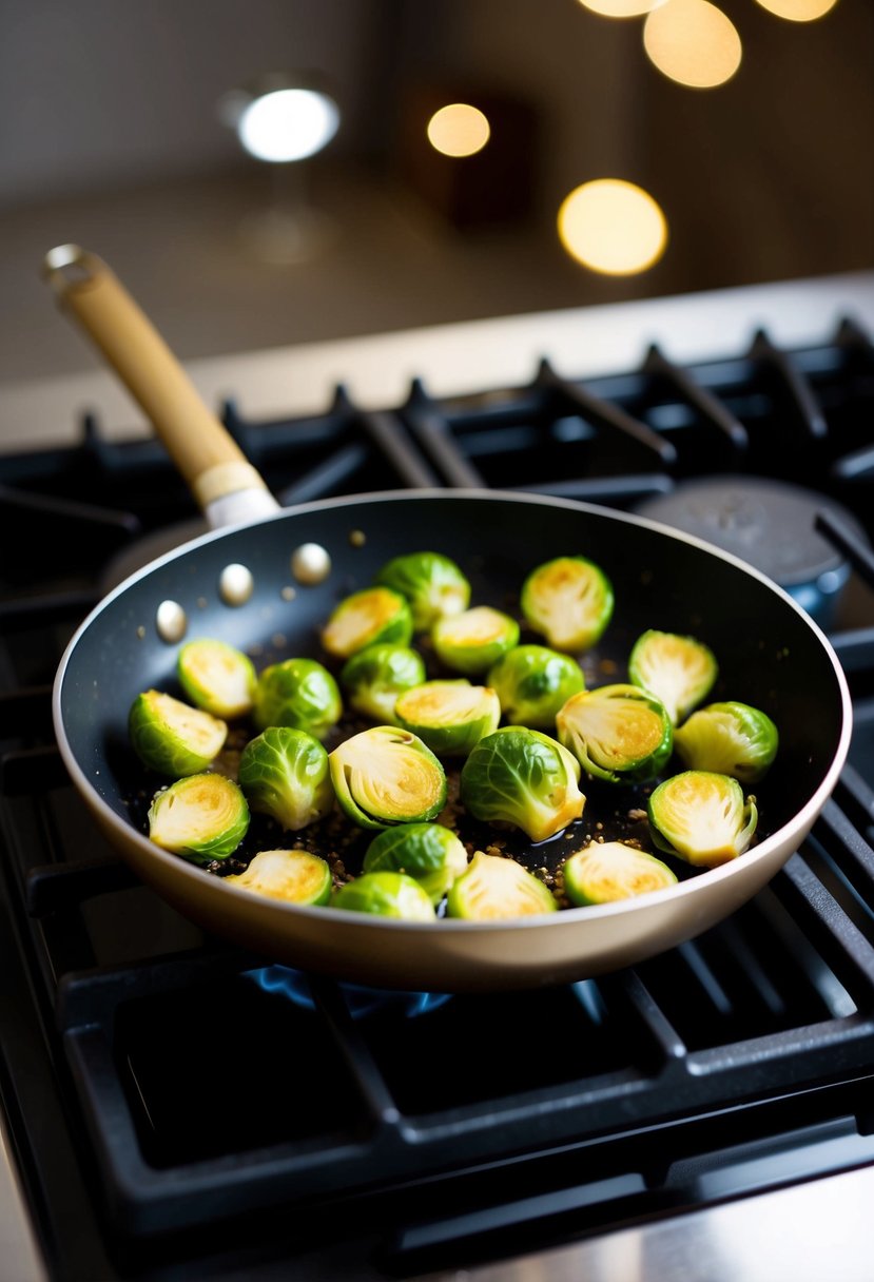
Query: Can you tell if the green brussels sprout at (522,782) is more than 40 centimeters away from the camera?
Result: yes
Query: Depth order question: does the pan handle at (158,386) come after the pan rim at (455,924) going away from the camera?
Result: yes
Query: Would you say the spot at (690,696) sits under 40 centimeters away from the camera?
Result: no
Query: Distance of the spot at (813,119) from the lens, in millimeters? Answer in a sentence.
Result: From the viewpoint of this photo, the spot at (813,119) is 1050 millimeters away.
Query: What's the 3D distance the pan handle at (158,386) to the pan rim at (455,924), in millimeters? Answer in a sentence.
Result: The direct distance between the pan handle at (158,386) and the pan rim at (455,924) works out to 328 millimeters.
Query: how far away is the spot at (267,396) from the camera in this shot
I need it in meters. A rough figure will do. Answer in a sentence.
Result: Along the camera's viewing axis, the spot at (267,396) is 0.95 meters out.
